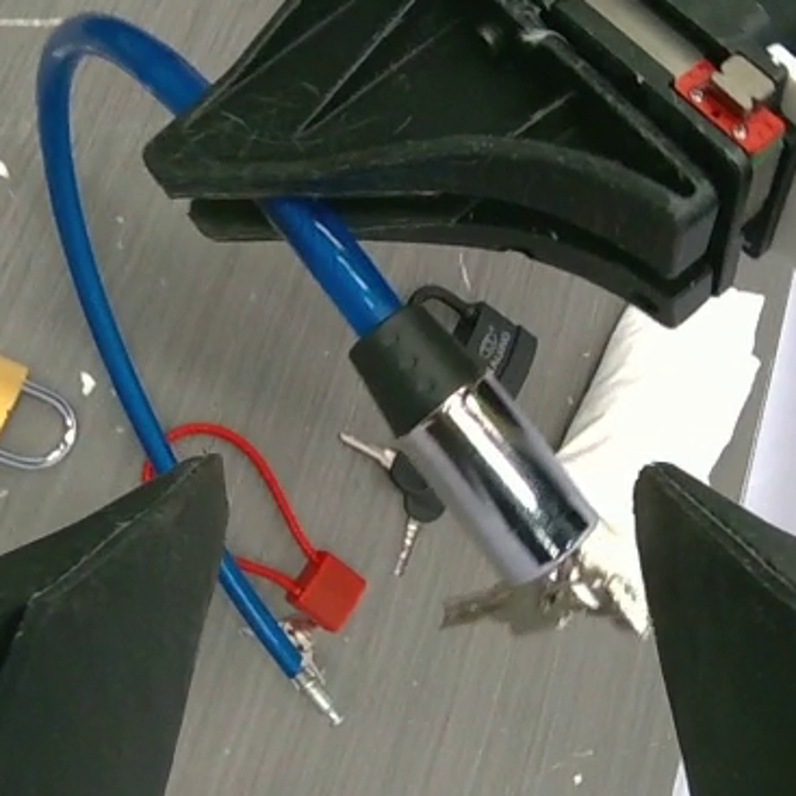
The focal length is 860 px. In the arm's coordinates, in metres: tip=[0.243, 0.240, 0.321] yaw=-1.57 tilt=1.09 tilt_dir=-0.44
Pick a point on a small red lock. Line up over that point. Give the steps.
Small red lock: pixel (326, 591)
Where the gripper would land: (16, 447)
Gap right in the image ~ 0.151 m
Gap up in the image ~ -0.080 m
Image right, in the arm's axes = (cos(yaw), sin(yaw)) = (cos(-1.57), sin(-1.57)) = (0.001, -1.000)
Image up, in the arm's axes = (-sin(yaw), cos(yaw)) = (1.000, 0.001)
Move = gap right * image right + gap up * image up = 0.151 * (0.001, -1.000) + (-0.080) * (1.000, 0.001) = (-0.080, -0.151) m
New position = tip + move = (0.243, 0.240) + (-0.080, -0.151) = (0.163, 0.089) m
Length of the move = sqrt((-0.080)**2 + (-0.151)**2) = 0.171 m
Lined up before moving (within 0.02 m)? 0.171 >= 0.02, so no
